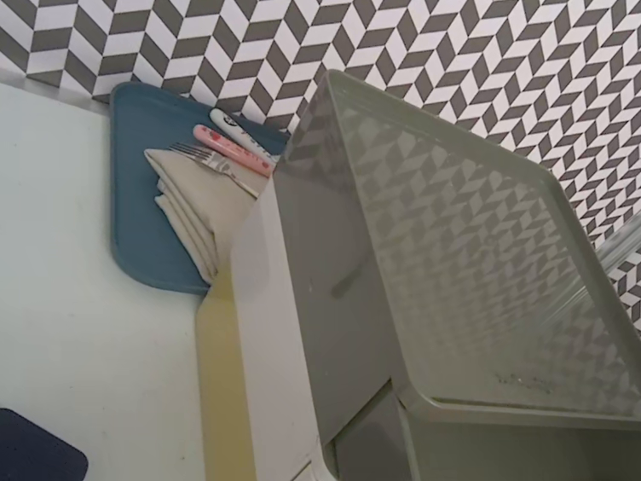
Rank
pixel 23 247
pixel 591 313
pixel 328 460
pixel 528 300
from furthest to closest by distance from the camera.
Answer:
pixel 23 247
pixel 591 313
pixel 528 300
pixel 328 460

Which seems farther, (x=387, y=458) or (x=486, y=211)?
(x=486, y=211)

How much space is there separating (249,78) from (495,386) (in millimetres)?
408

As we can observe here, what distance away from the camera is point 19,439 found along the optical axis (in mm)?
325

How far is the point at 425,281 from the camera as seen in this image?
27.6cm

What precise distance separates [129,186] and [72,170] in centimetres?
4.1

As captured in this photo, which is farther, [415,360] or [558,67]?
[558,67]

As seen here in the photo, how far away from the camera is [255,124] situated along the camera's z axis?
61.5 cm

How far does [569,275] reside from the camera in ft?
1.159

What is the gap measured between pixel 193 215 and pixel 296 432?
236mm

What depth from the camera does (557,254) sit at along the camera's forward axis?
1.185ft

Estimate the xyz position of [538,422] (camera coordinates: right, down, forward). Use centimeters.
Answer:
(10.4, 8.1, 25.3)

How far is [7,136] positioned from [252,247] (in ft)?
0.738

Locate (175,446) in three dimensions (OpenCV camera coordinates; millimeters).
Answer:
(-93, 130, 381)

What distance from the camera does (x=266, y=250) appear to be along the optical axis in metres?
0.357

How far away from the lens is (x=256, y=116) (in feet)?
2.001

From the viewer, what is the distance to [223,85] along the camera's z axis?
57.8cm

